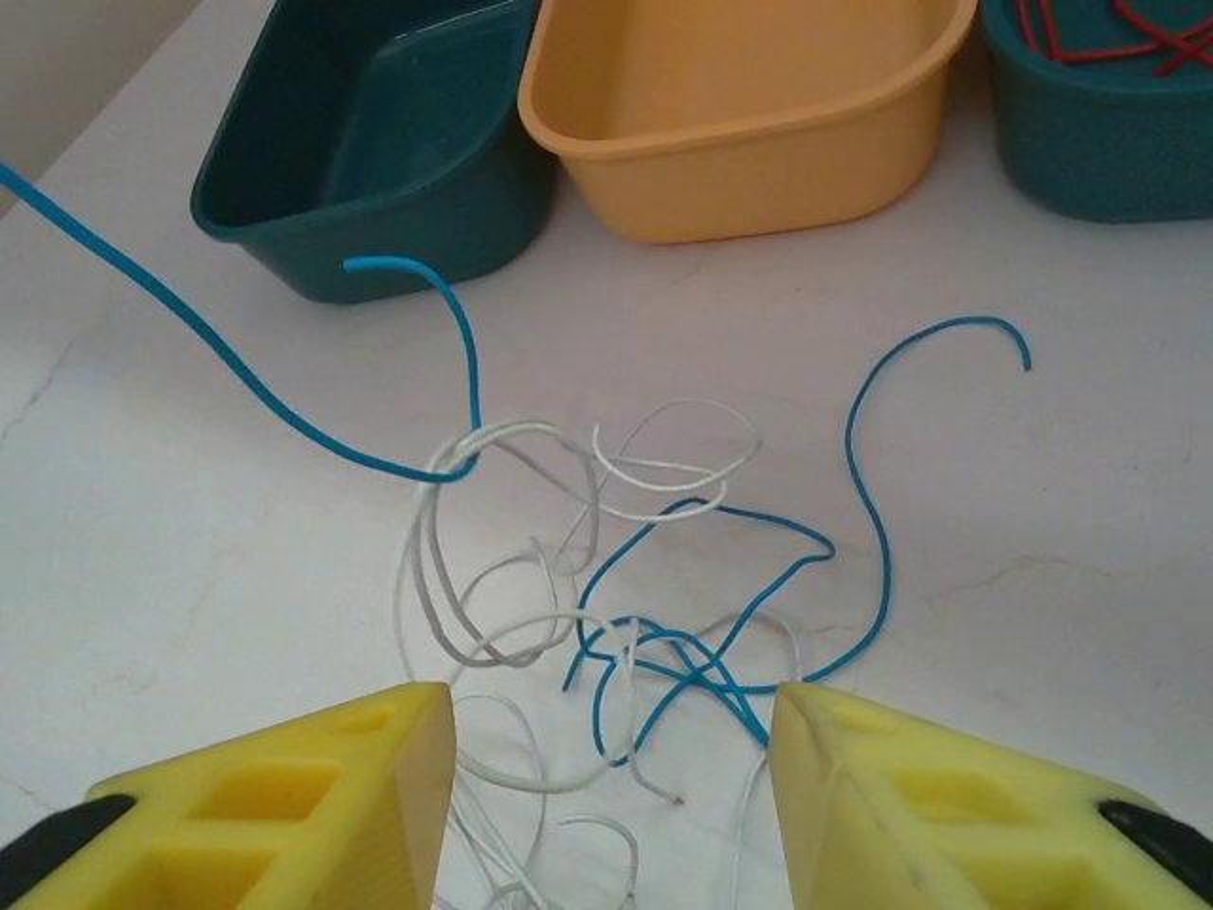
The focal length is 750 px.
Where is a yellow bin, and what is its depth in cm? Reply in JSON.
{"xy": [810, 143], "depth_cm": 24.5}
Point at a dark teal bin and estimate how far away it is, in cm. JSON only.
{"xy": [372, 137], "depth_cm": 42.8}
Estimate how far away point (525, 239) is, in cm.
33.7
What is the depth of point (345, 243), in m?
0.310
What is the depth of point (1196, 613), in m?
0.193
